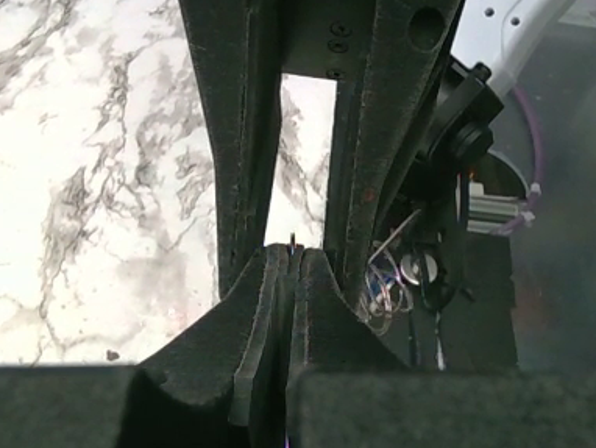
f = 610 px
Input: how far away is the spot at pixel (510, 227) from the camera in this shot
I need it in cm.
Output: About 52.0 centimetres.
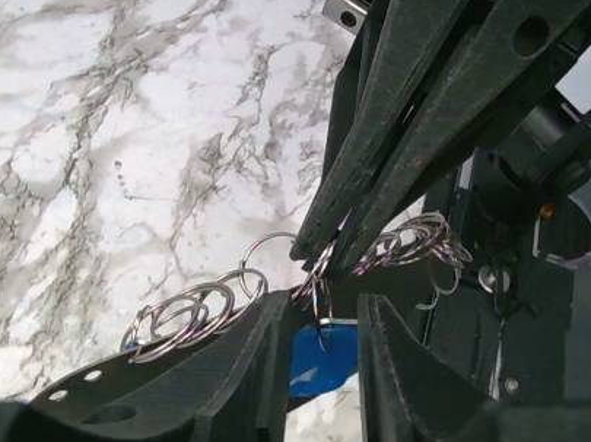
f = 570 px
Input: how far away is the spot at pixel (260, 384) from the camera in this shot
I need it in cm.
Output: About 10.2 centimetres.
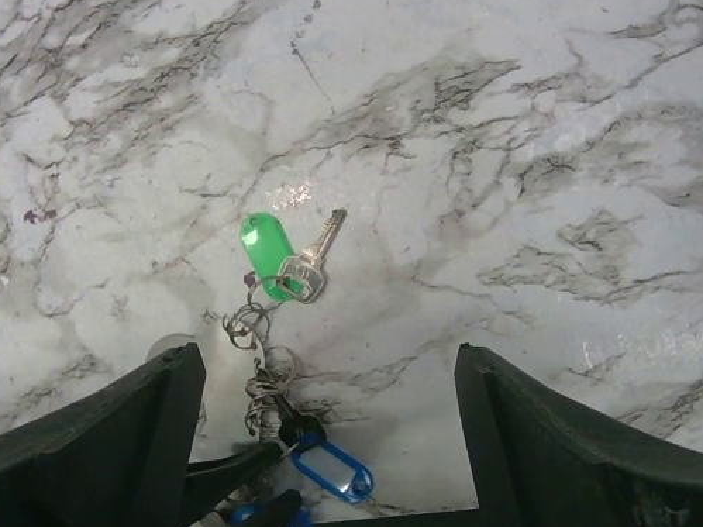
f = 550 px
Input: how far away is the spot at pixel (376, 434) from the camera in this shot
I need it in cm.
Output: About 28.6 centimetres.
